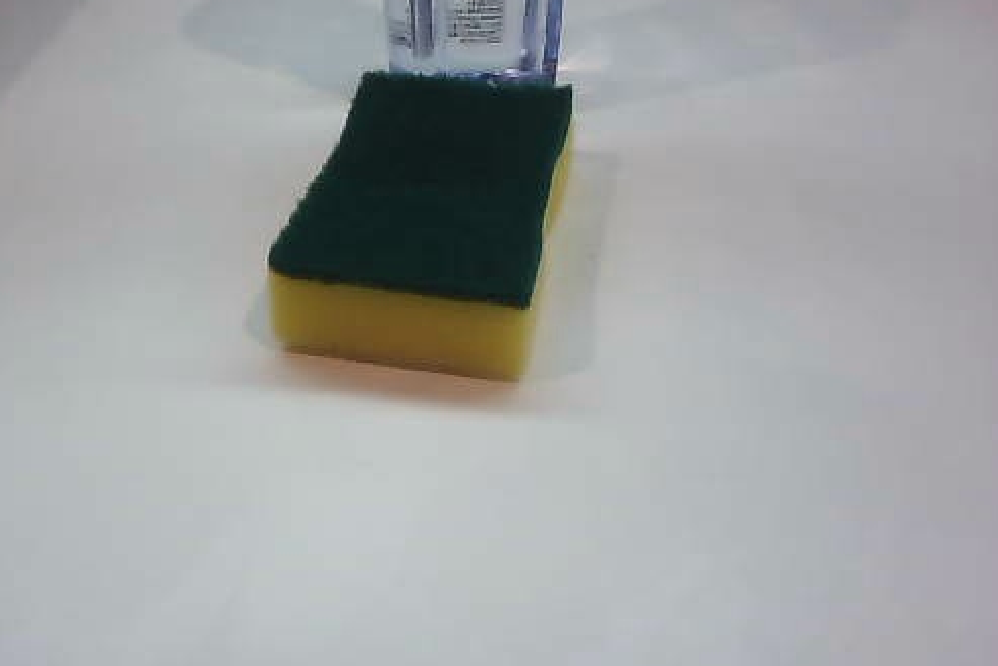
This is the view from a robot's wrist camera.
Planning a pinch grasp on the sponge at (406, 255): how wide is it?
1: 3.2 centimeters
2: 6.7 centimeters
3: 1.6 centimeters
2

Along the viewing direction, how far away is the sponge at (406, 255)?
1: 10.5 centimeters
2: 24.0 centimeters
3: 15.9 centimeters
2

